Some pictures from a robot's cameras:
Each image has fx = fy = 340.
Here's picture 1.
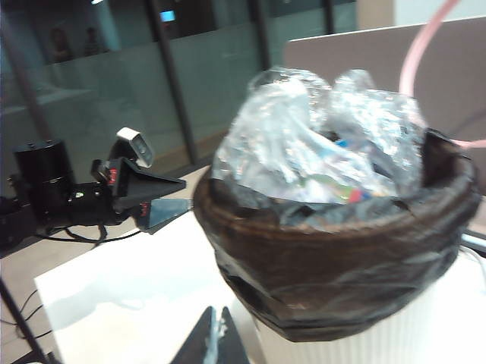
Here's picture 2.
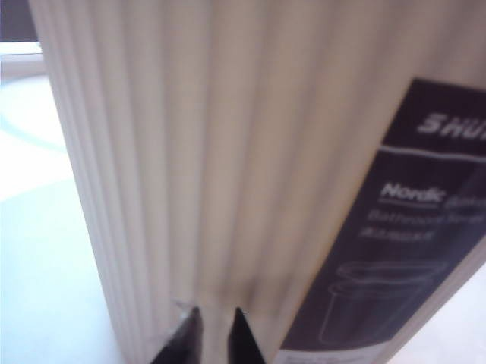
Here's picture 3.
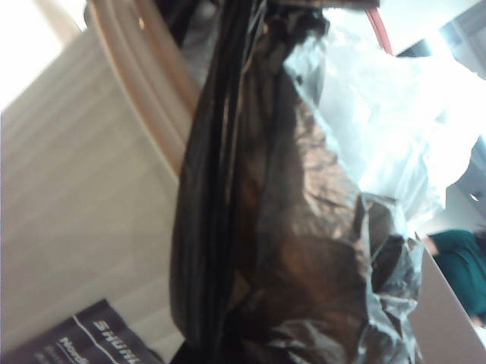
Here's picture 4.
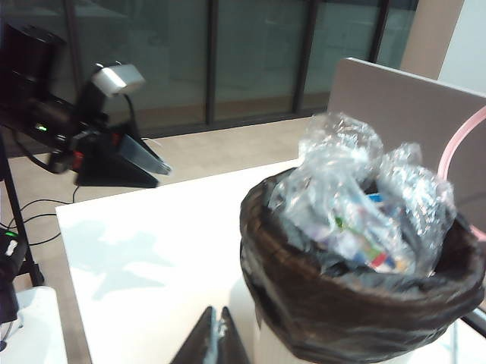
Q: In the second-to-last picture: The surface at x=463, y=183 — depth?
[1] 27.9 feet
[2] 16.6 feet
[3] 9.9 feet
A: 2
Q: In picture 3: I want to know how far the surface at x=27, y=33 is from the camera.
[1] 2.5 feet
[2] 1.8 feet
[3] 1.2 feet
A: 2
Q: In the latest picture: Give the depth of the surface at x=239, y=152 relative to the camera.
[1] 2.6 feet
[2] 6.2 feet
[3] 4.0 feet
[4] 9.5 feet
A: 4
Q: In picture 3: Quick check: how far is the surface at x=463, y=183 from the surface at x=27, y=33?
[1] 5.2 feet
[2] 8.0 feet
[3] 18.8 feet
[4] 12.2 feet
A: 3
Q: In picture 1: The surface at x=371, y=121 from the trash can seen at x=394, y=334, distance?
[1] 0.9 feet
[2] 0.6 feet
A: 2
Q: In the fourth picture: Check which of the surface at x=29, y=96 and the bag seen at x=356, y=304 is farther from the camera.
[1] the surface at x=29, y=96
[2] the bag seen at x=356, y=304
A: 1
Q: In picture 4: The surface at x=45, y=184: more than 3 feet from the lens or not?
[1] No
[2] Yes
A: 2
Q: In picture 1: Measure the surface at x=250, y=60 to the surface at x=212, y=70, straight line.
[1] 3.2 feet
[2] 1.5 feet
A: 2
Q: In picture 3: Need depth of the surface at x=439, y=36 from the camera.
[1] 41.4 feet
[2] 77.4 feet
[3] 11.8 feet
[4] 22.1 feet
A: 3
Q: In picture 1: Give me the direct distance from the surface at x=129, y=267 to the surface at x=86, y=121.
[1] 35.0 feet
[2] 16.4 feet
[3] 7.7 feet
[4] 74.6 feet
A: 3
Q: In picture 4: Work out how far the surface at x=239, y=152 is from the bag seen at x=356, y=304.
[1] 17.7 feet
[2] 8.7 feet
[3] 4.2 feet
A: 2
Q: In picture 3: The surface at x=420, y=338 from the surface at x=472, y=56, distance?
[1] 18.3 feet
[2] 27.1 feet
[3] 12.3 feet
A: 3
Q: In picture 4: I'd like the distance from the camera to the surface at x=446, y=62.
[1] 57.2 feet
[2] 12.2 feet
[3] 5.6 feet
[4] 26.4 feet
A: 3
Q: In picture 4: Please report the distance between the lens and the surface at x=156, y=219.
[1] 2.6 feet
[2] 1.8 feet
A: 1
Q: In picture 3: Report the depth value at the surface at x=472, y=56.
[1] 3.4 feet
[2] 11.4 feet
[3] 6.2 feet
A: 2
